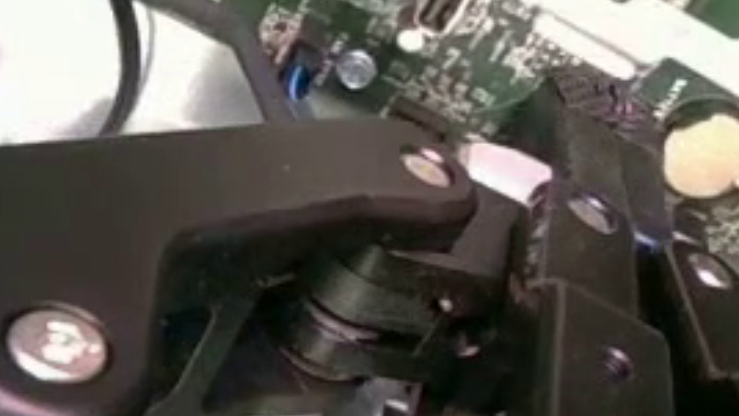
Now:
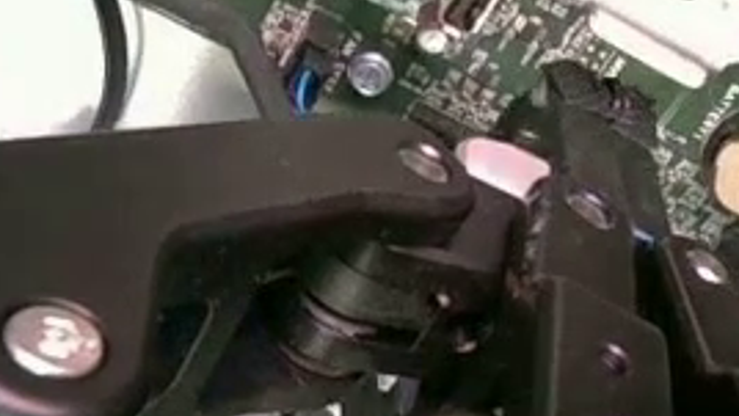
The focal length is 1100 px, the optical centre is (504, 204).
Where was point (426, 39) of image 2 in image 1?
[404, 39]
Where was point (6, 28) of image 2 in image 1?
[32, 30]
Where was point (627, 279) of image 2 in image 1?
on the gripper
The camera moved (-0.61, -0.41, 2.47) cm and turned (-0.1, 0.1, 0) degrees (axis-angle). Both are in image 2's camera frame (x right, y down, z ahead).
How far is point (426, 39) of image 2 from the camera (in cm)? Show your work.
In image 1: (404, 39)
Lens distortion: small
Corrected for the turn = (404, 39) rotated by (0.1, -0.1, 0) degrees = (402, 37)
Disparity in x = 402 − 426 = -24 px
Pixels from centre = 402 − 504 = -102 px
Depth = (focal length × move right − pixels from centre × move ahead) / disparity = (1100 × (-0.61) − (-102) × 2.47) / (-24) = (-671 − (-251.94)) / (-24) = -419.06 / (-24) = 17.5 cm
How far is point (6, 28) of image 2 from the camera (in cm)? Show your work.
In image 1: (32, 30)
Lens distortion: small
Corrected for the turn = (32, 30) rotated by (0.1, -0.1, 0) degrees = (30, 28)
Disparity in x = 30 − 6 = 24 px
Pixels from centre = 30 − 504 = -474 px
Depth = (focal length × move right − pixels from centre × move ahead) / disparity = (1100 × (-0.61) − (-474) × 2.47) / 24 = (-671 − (-1170.78)) / 24 = 499.78 / 24 = 20.8 cm
